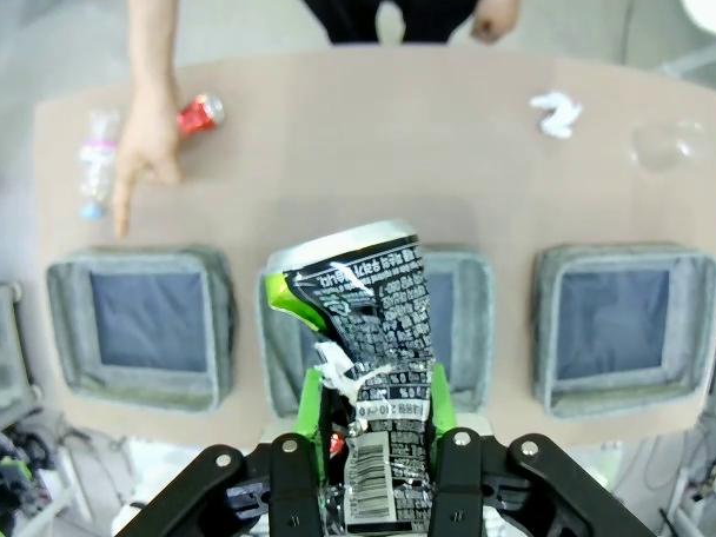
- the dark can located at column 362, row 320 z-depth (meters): 0.118
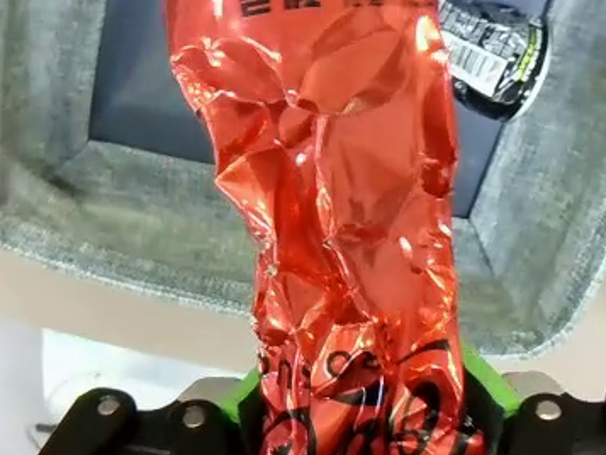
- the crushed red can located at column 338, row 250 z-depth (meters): 0.098
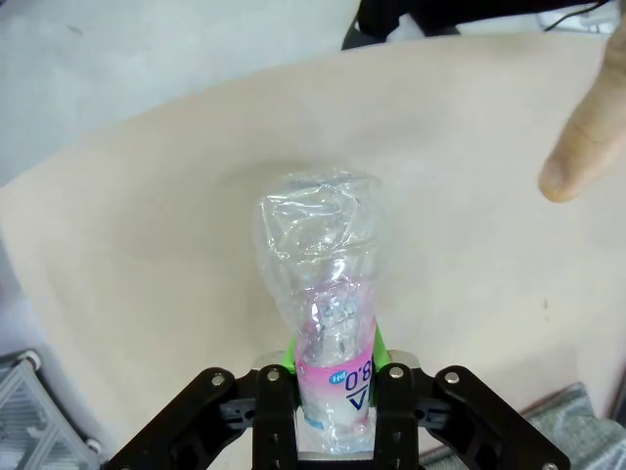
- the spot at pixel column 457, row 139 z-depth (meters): 0.163
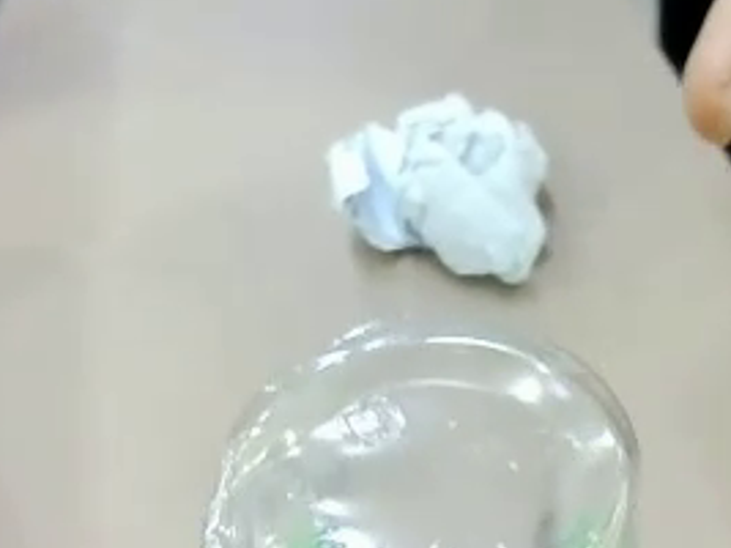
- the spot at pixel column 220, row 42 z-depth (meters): 0.398
